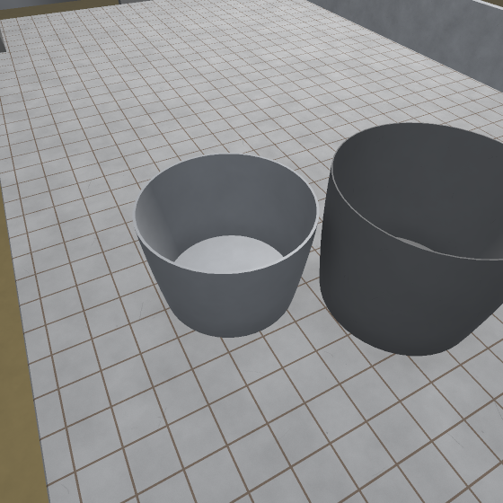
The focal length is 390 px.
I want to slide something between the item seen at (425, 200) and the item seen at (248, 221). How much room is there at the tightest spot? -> about 0.3 inches
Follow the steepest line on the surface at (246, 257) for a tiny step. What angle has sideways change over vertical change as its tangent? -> about 90 deg
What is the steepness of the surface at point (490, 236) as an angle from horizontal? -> about 85 deg
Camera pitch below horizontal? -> about 47 deg
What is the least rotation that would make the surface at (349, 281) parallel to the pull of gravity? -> about 4 deg
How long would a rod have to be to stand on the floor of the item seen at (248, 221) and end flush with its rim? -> about 5.4 inches
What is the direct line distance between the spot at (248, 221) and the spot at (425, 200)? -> about 10.2 inches
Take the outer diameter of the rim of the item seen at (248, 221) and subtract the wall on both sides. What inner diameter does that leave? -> about 8.2 inches
